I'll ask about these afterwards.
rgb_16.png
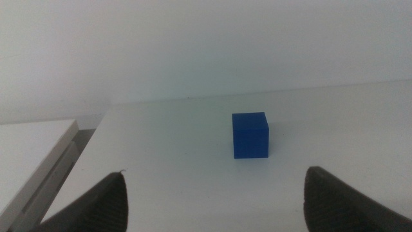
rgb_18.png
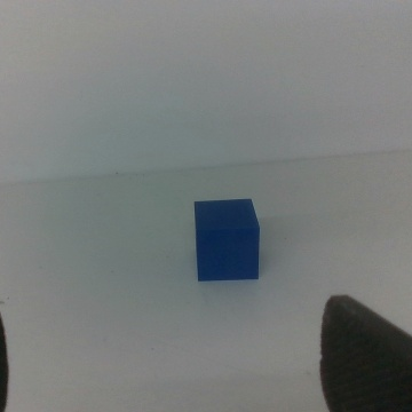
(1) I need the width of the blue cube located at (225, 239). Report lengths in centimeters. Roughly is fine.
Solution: 5
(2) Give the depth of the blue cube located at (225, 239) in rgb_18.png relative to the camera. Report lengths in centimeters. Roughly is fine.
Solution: 41
